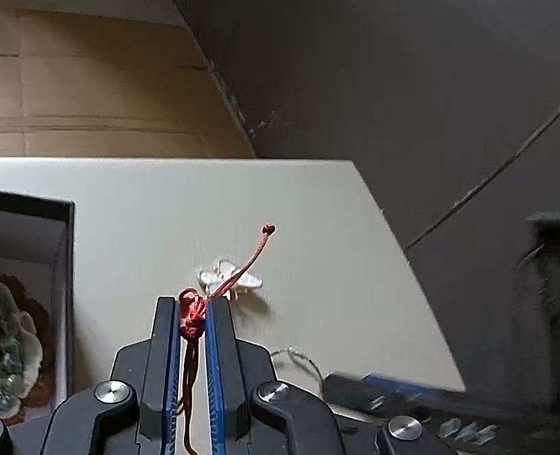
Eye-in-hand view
The estimated depth of the surface at x=89, y=79 from the camera is 90 centimetres.
The surface at x=278, y=7 has a depth from the camera of 94 centimetres.
The segment joining the surface at x=384, y=279 and the surface at x=460, y=311 has a length of 42 centimetres.
Measured from the camera, the surface at x=460, y=311 is 68 centimetres away.
From where the picture was taken, the surface at x=51, y=98 is about 81 centimetres away.
The straight-line distance between the surface at x=278, y=7 and the surface at x=89, y=452 is 105 centimetres.
The vector from the surface at x=244, y=97 to the surface at x=51, y=98 has a length of 50 centimetres.
Measured from the camera, the surface at x=89, y=452 is 6 centimetres away.
